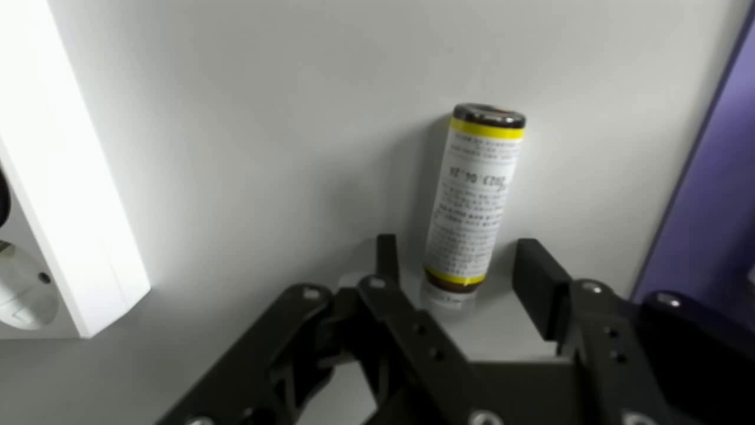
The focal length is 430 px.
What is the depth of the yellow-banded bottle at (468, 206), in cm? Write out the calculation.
Physical span ~ 2.3 cm
Edges: (434, 199), (502, 214)
Span in pixels = sqrt((502 - 434)**2 + (214 - 199)**2) = 70 px
Depth = focal length * physical span / span in pixels = 430 * 2.3 / 70 = 14.1 cm
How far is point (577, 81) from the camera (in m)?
0.142
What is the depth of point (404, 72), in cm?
14.9
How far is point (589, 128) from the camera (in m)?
0.146
